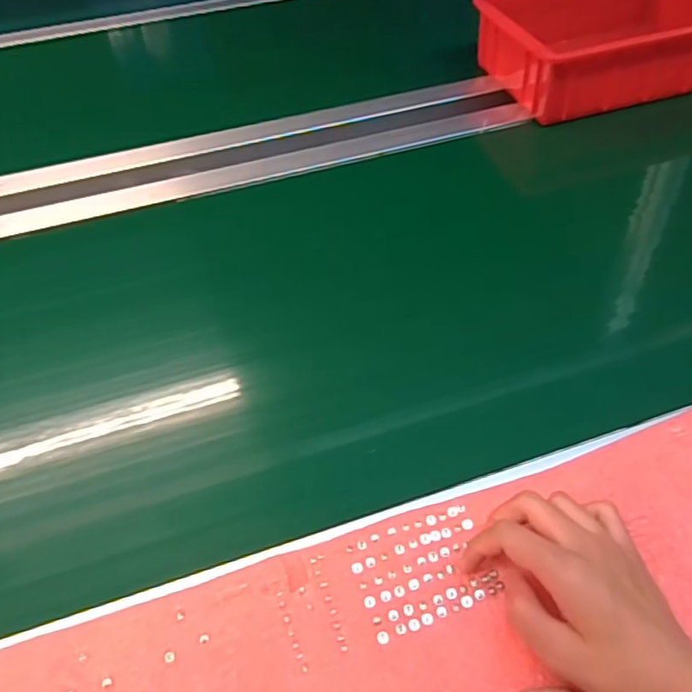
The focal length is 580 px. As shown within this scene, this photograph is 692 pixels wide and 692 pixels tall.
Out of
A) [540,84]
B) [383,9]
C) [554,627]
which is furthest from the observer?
[383,9]

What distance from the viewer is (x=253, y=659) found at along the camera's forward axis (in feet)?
1.049

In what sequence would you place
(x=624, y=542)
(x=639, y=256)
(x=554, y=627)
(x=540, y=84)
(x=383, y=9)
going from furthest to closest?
(x=383, y=9) > (x=639, y=256) > (x=540, y=84) > (x=624, y=542) > (x=554, y=627)

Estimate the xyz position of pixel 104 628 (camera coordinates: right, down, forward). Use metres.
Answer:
(-0.135, 0.159, 0.336)

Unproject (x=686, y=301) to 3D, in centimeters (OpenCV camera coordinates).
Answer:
(100.3, -13.0, 164.5)

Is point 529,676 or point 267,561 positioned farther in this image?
point 267,561

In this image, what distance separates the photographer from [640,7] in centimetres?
78.0

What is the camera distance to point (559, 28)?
32.16 inches

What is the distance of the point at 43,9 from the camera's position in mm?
2217

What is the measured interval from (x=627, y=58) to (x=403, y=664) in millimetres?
650

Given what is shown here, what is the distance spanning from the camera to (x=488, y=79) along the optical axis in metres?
0.752

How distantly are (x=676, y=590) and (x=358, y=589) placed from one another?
0.181 m

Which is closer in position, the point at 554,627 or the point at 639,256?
the point at 554,627

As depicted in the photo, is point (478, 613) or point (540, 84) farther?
point (540, 84)

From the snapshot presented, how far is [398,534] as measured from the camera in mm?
358

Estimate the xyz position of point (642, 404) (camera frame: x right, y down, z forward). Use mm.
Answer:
(672, 131, 1275)

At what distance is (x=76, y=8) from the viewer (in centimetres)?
219.2

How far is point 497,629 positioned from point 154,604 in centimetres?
19.5

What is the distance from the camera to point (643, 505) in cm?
35.3

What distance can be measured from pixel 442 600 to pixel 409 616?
0.021m

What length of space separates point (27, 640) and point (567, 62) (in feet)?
2.266

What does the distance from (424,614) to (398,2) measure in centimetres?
159.6

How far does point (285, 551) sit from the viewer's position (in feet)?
1.162
